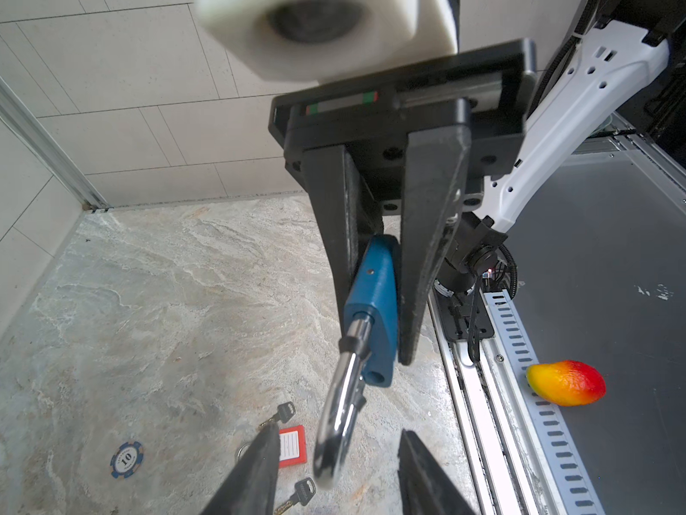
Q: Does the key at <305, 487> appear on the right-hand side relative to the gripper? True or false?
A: False.
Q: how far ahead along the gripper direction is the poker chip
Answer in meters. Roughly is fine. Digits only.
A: 0.18
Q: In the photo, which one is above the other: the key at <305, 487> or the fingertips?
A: The fingertips.
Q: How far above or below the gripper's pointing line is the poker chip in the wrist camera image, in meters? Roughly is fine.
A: down by 0.28
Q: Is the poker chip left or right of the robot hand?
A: left
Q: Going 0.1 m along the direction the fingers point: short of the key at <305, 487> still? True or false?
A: True.
